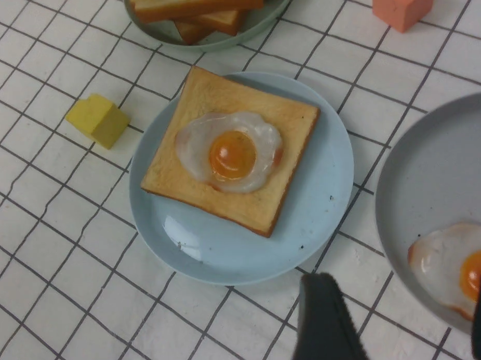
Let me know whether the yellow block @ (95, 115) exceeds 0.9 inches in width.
Yes
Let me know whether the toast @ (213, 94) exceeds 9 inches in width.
No
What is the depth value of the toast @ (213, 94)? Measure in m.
0.409 metres
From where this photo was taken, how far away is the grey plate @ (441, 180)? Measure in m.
0.355 metres
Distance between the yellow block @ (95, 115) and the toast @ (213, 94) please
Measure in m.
0.112 metres
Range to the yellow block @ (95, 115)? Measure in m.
0.434 metres
